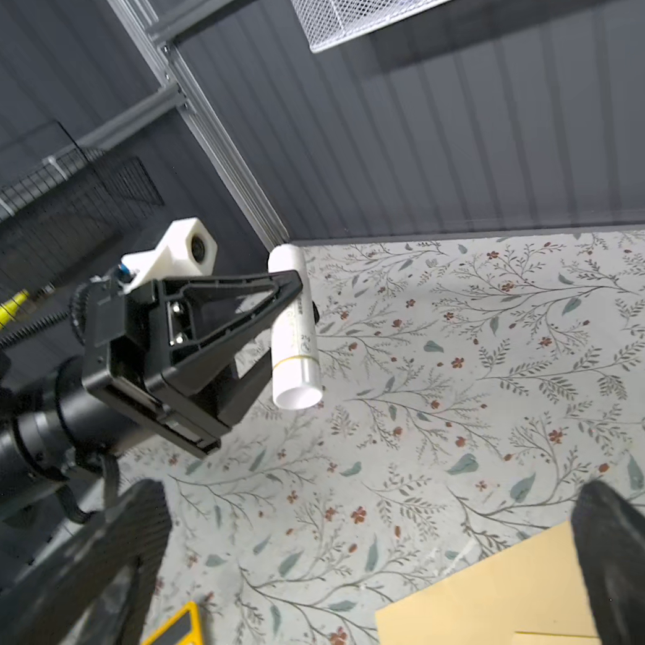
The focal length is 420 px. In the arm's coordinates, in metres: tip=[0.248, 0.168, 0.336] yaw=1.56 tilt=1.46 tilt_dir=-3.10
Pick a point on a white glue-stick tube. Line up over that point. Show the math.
White glue-stick tube: at (295, 344)
Spot straight below the gripper: below the picture
Error right in the picture: about -0.057 m
Error up in the picture: about 0.108 m
Picture right, in the arm's axes = (cos(yaw), sin(yaw)) = (cos(1.56), sin(1.56)) = (0.011, 1.000)
Picture up, in the arm's axes = (-sin(yaw), cos(yaw)) = (-1.000, 0.011)
Move = error right * picture right + error up * picture up = -0.057 * (0.011, 1.000) + 0.108 * (-1.000, 0.011) = (-0.109, -0.056) m
Goal = tip + move = (0.248, 0.168) + (-0.109, -0.056) = (0.139, 0.112) m
Length of the move = sqrt((-0.109)^2 + (-0.056)^2) = 0.123 m
Lined up already (within 0.02 m)? 0.123 >= 0.02, so no
